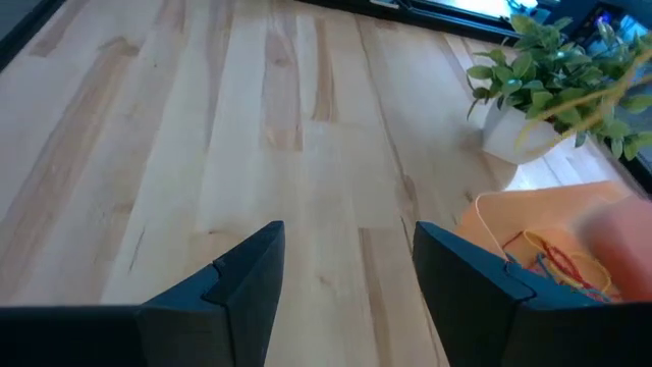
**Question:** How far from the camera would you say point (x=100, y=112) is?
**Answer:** 29.2 cm.

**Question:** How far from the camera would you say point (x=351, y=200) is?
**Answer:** 30.1 cm.

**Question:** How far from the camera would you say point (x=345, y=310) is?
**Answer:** 23.7 cm.

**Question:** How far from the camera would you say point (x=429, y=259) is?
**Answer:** 9.4 cm.

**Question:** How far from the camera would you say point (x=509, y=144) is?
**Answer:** 37.0 cm.

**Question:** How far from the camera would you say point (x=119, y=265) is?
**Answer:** 21.8 cm.

